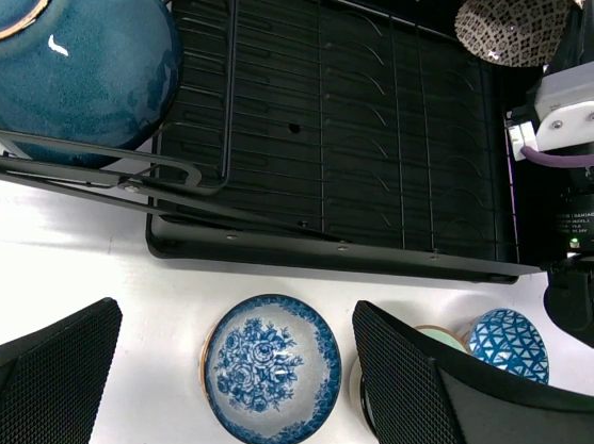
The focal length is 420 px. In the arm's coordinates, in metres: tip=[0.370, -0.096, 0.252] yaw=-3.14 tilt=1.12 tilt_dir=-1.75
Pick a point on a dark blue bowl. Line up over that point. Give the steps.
Dark blue bowl: pixel (62, 64)
Going straight down, the gripper lands at: (149, 330)
Error right in the picture: about -0.071 m
Error up in the picture: about 0.110 m
Picture right, in the arm's axes = (cos(yaw), sin(yaw)) = (cos(-3.14), sin(-3.14)) = (-1.000, -0.002)
Picture up, in the arm's axes = (-sin(yaw), cos(yaw)) = (0.002, -1.000)
Move = error right * picture right + error up * picture up = -0.071 * (-1.000, -0.002) + 0.110 * (0.002, -1.000) = (0.071, -0.110) m
Goal = tip + move = (0.370, -0.096) + (0.071, -0.110) = (0.441, -0.206) m
Distance to move = sqrt(0.071^2 + (-0.110)^2) = 0.131 m
Already lined up (within 0.02 m)? 0.131 >= 0.02, so no
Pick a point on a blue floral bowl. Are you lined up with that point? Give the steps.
Blue floral bowl: pixel (273, 368)
Going straight down, the gripper lands at: (149, 330)
Error right in the picture: about 0.108 m
Error up in the picture: about -0.032 m
Picture right, in the arm's axes = (cos(yaw), sin(yaw)) = (cos(-3.14), sin(-3.14)) = (-1.000, -0.002)
Picture up, in the arm's axes = (-sin(yaw), cos(yaw)) = (0.002, -1.000)
Move = error right * picture right + error up * picture up = 0.108 * (-1.000, -0.002) + (-0.032) * (0.002, -1.000) = (-0.108, 0.032) m
Goal = tip + move = (0.370, -0.096) + (-0.108, 0.032) = (0.262, -0.064) m
Distance to move = sqrt((-0.108)^2 + 0.032^2) = 0.113 m
Lined up (within 0.02 m)? 0.113 >= 0.02, so no
